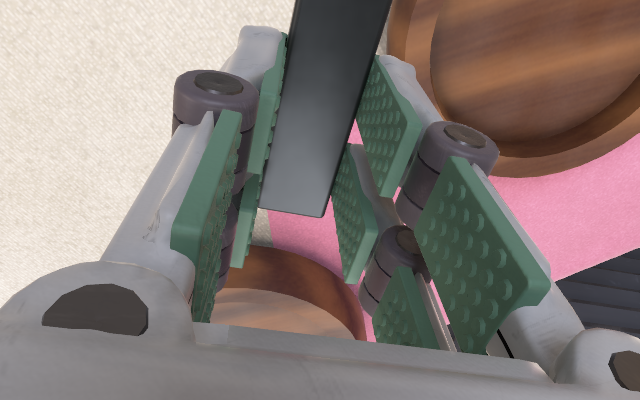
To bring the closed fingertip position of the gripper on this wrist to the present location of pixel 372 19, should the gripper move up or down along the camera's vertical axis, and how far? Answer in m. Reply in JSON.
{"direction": "up", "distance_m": 0.033}

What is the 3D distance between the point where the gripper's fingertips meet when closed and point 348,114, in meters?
0.016

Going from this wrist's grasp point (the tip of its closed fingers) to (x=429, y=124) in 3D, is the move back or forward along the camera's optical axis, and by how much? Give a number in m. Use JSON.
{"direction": "back", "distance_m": 0.028}

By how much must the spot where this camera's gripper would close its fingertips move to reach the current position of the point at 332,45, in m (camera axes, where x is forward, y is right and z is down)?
(-0.006, 0.006, -0.027)

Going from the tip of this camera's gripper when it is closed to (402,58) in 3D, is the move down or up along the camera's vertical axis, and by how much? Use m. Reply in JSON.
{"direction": "up", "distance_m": 0.061}

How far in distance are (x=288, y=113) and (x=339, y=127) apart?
0.016 meters

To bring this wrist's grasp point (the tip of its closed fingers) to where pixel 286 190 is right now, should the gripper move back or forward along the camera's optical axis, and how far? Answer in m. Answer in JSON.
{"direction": "forward", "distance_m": 0.021}

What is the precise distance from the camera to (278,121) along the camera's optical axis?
0.441ft

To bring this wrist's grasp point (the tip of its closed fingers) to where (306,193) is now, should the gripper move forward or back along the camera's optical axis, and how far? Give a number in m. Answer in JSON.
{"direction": "forward", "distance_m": 0.022}

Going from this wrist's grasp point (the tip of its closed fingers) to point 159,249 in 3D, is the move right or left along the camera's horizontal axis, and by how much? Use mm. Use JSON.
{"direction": "left", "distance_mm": 17}

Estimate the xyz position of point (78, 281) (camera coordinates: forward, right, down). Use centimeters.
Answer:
(4.1, -2.2, 0.7)

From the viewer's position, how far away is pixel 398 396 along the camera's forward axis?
3.7 centimetres

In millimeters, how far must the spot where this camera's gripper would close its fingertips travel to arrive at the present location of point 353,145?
21

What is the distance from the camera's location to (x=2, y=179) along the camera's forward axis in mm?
305

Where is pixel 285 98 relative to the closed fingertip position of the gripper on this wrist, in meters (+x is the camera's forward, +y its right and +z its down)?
(0.002, -0.008, -0.015)

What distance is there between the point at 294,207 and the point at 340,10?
6.6 centimetres

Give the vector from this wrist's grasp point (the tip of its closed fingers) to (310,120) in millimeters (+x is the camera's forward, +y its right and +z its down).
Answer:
(7, -1, -9)

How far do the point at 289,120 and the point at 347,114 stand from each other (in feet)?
0.058

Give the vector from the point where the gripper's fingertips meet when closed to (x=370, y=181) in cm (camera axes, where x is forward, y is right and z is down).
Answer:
(0.1, 1.7, 1.0)

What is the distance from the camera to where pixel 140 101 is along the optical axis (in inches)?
10.90
